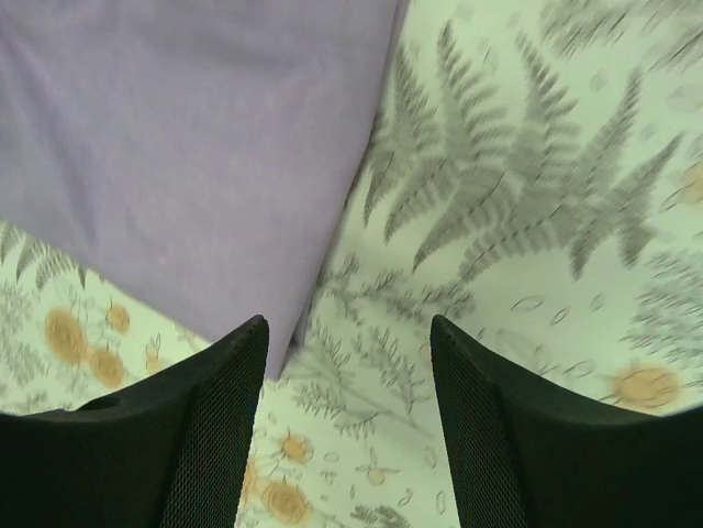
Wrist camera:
Prompt: Turn this picture through a half turn: is the flowered cover at (523, 206) then on the left or right of it?
Response: left

Prompt: After a vertical flip (top swapped with bottom), which half of the image would the part of the flowered cover at (523, 206) be in, left or right?
Response: right

Prompt: Which half of the photo could be discarded by mistake without losing the part of the lilac cloth at (183, 138), right or left?
Response: right

